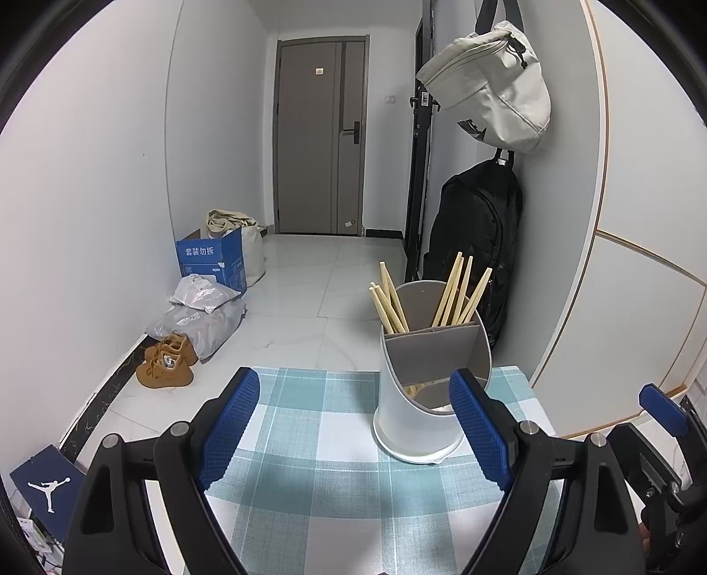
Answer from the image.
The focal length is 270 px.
[INFO] depth at the point at (314, 455): 27 cm
[INFO] the point at (337, 215) rearward offset from the point at (417, 513): 226 cm
[INFO] the point at (313, 235) distance from the point at (162, 296): 172 cm
[INFO] camera depth of the point at (162, 296): 106 cm
[INFO] closer to camera (the point at (313, 235) vs the point at (433, 183)): the point at (433, 183)
